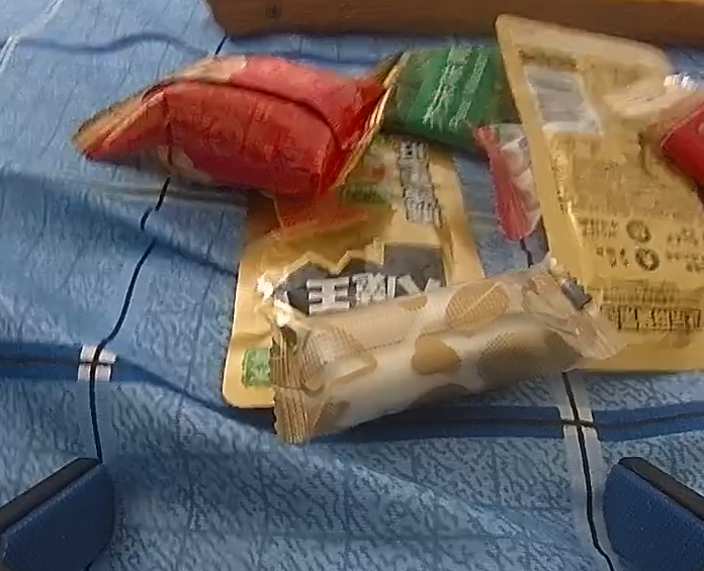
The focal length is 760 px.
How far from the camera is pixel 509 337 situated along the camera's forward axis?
0.515 ft

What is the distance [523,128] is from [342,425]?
105 mm

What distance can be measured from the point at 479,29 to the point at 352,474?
244mm

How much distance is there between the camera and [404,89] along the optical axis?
25.1 centimetres

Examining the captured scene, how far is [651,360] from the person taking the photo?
0.561ft

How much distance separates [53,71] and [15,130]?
0.160ft

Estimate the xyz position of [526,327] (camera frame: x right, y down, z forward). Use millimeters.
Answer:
(37, 9, 159)

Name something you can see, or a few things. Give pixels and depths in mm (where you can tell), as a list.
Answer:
- long yellow packet [630,196]: 195 mm
- yellow pouch [347,264]: 198 mm
- clear-wrapped pastry [431,348]
- red bag [248,133]: 208 mm

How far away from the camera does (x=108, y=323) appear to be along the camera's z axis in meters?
0.185

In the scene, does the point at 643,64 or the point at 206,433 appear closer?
the point at 206,433

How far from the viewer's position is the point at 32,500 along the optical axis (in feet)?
0.341

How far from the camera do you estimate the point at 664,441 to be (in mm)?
156

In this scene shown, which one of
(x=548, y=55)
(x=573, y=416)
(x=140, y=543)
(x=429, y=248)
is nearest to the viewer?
(x=140, y=543)

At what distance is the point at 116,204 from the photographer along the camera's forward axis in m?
0.211

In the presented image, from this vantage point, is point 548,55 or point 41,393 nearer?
point 41,393

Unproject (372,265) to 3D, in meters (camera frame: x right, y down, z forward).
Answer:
(0.005, -0.005, 0.197)

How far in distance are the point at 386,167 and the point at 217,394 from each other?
0.103 metres

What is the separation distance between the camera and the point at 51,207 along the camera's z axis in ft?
0.705
